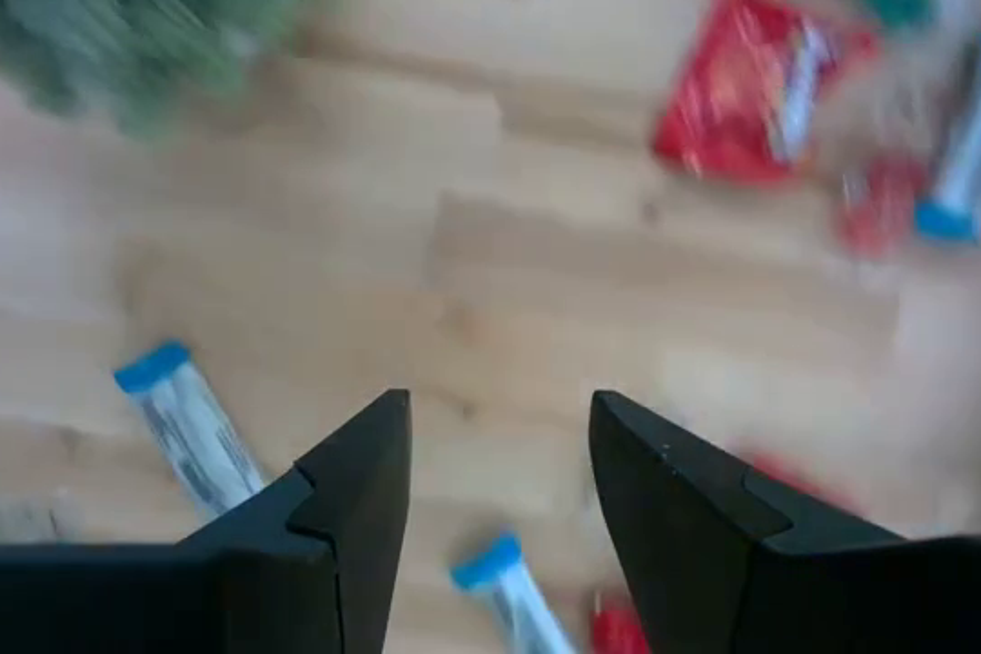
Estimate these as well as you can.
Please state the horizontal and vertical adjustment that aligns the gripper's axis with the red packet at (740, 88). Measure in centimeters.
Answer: Move the gripper 11 cm to the right and 6 cm up.
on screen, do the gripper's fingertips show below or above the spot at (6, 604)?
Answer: The gripper's fingertips appear above the spot at (6, 604) in the picture.
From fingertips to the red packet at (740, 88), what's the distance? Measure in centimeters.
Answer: That's about 21 cm.
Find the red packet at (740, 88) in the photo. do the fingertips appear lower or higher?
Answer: In the photo, the fingertips appear lower than the red packet at (740, 88).
